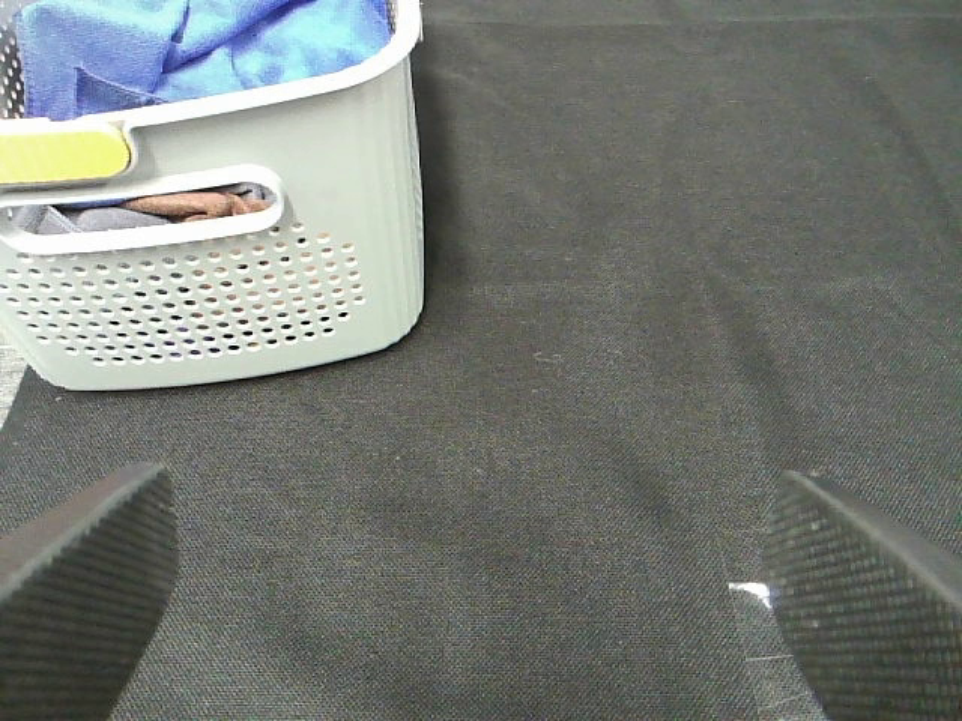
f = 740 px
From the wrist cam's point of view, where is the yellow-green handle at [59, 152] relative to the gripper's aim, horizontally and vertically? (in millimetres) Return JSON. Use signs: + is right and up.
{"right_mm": -158, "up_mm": 33}
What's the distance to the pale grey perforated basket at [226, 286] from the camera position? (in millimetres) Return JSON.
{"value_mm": 372}
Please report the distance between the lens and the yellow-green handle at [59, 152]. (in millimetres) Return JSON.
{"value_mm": 289}
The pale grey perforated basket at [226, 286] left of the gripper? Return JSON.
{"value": true}
